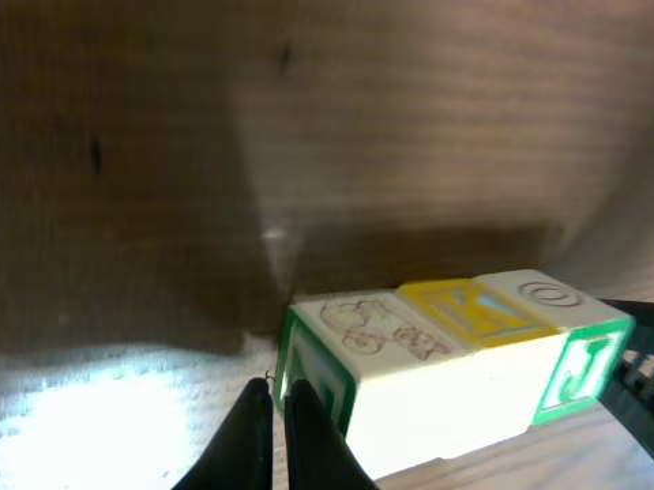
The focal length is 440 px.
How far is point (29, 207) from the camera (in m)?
0.074
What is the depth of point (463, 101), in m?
0.104
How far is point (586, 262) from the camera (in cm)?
15.4
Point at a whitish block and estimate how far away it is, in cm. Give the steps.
Pixel: (596, 325)
Edge pixels: (543, 273), (595, 399)
Apparent size = √((595 - 543)² + (399 - 273)²) = 136 px
Actual size ≈ 3.7 cm
Depth = focal length × actual size / apparent size = 440 × 3.7 / 136 = 12.0 cm
